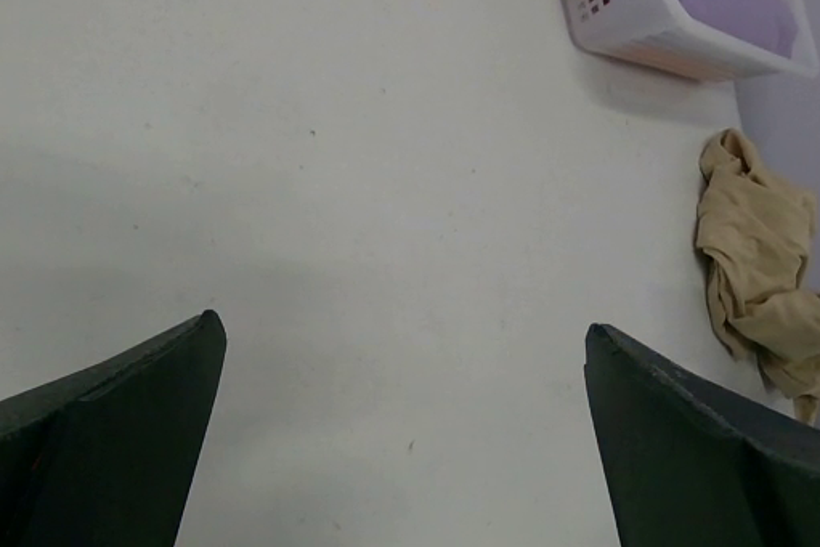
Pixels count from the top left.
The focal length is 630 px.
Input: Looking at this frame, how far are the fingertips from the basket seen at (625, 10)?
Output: Looks like 428 mm.
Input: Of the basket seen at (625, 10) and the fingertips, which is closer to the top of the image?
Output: The basket seen at (625, 10) is closer to the top edge than the fingertips.
